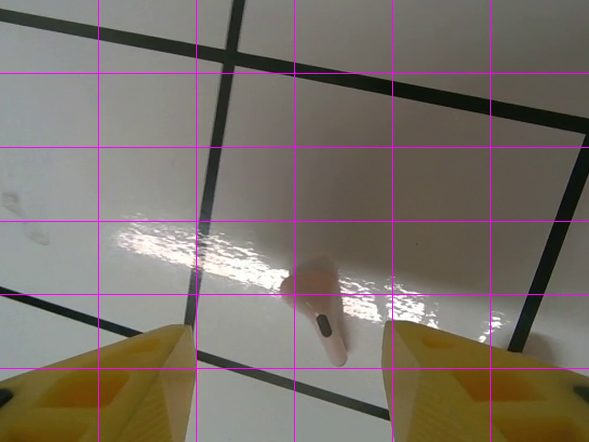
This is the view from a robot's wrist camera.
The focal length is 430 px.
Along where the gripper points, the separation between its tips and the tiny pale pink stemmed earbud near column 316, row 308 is 3.5 cm.
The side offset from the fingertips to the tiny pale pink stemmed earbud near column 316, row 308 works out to 1.0 cm right.
